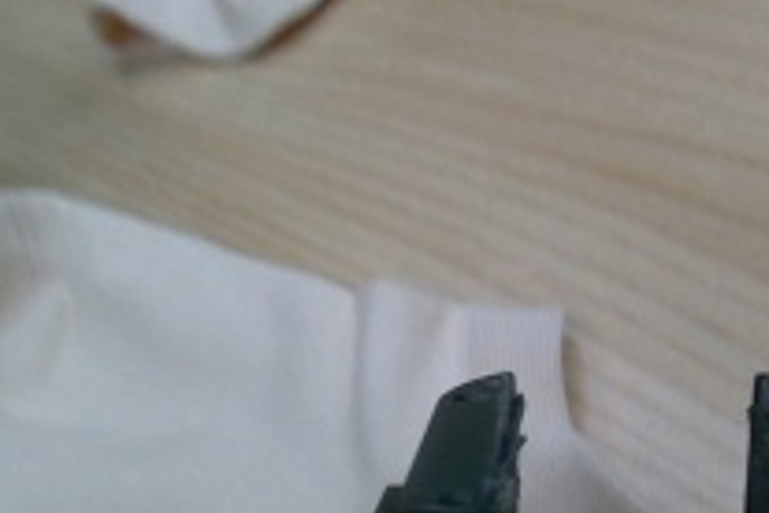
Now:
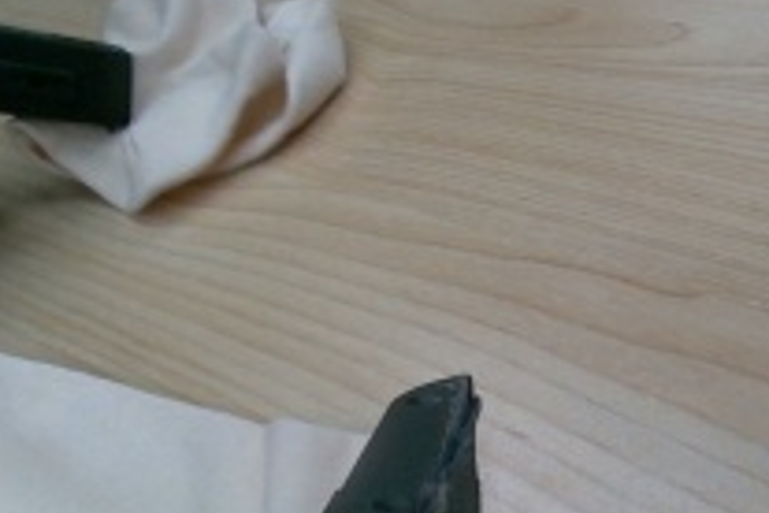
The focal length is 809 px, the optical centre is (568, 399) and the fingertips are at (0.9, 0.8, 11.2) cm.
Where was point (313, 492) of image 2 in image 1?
[408, 361]
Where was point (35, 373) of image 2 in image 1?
[113, 227]
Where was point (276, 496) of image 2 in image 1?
[369, 362]
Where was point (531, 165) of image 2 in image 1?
[642, 38]
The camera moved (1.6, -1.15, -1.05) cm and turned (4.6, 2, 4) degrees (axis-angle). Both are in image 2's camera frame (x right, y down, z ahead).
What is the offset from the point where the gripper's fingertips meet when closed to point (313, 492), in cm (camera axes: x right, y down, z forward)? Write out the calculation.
Same point in image 1: (408, 361)
Lens distortion: small
Without the rotation = (408, 361) rotated by (-4.6, -2, -4) degrees = (378, 438)
Shift in x = 378 - 313 = 65 px
Pixels from centre = 378 - 568 = -190 px
Depth = (focal length × move right - pixels from centre × move ahead) / shift = (809 × 1.6 - (-190) × (-1.05)) / 65 = (1294.4 - 199.5) / 65 = 1094.9 / 65 = 16.8 cm
Right of the camera = (x - centre x) × depth / focal length = (313 - 568) × 16.8 / 809 = -5.3 cm
Down from the camera = (y - centre y) × depth / focal length = (492 - 399) × 16.8 / 809 = 1.9 cm
From the fingertips = (right, down, depth) - fingertips = (-5.3, 1.9, 16.8) - (0.9, 0.8, 11.2) = (-6.2, 1.1, 5.6) cm
Between the fingers? no
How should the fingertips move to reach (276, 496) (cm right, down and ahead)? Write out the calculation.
Same point in image 1: (369, 362)
Lens distortion: small
Without the rotation = (369, 362) rotated by (-4.6, -2, -4) degrees = (339, 442)
Shift in x = 339 - 276 = 63 px
Pixels from centre = 339 - 568 = -229 px
Depth = (focal length × move right - pixels from centre × move ahead) / shift = (809 × 1.6 - (-229) × (-1.05)) / 63 = (1294.4 - 240.45) / 63 = 1053.95 / 63 = 16.7 cm
Right of the camera = (x - centre x) × depth / focal length = (276 - 568) × 16.7 / 809 = -6.0 cm
Down from the camera = (y - centre y) × depth / focal length = (496 - 399) × 16.7 / 809 = 2.0 cm
From the fingertips = (right, down, depth) - fingertips = (-6.0, 2.0, 16.7) - (0.9, 0.8, 11.2) = (-6.9, 1.2, 5.5) cm
Between the fingers? no
